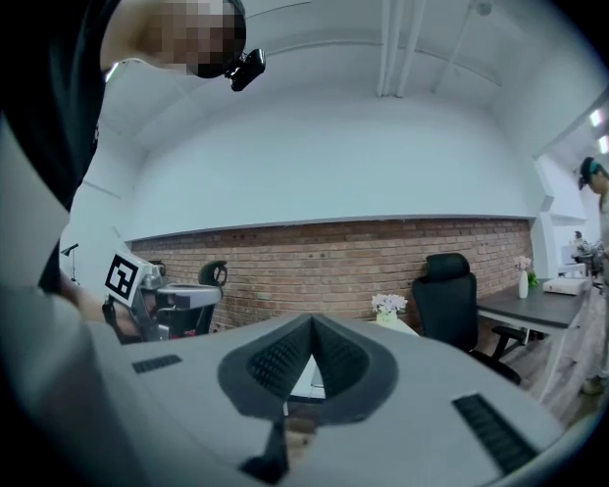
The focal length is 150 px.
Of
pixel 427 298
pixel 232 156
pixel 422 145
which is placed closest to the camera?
pixel 427 298

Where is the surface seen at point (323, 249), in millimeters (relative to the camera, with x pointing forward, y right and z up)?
(1048, 133, -43)

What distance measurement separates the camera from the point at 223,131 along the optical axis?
4.232ft

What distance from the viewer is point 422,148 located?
34.18 inches

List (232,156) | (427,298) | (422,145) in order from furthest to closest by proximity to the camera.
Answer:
(232,156), (422,145), (427,298)

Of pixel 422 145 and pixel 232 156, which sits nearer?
pixel 422 145

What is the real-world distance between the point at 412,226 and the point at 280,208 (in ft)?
3.205

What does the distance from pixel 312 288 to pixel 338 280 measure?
0.635ft

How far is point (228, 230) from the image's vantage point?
1.233 meters

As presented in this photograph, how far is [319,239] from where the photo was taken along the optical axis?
1.065 metres

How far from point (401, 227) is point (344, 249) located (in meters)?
0.459

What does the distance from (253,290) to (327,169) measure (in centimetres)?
107.2

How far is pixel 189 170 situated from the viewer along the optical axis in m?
1.293

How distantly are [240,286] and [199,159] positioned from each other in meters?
1.421

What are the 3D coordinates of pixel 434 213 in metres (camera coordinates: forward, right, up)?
(0.795, 0.892, 0.204)

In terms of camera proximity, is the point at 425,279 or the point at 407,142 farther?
the point at 407,142

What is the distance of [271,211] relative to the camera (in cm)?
101.9

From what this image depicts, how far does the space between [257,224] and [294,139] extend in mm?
783

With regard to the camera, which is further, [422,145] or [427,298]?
[422,145]

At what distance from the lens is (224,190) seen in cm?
113.7

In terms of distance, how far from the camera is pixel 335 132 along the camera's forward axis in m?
1.027

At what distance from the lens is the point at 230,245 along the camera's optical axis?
3.952ft

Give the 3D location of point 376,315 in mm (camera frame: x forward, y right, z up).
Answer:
(901, 489, -498)
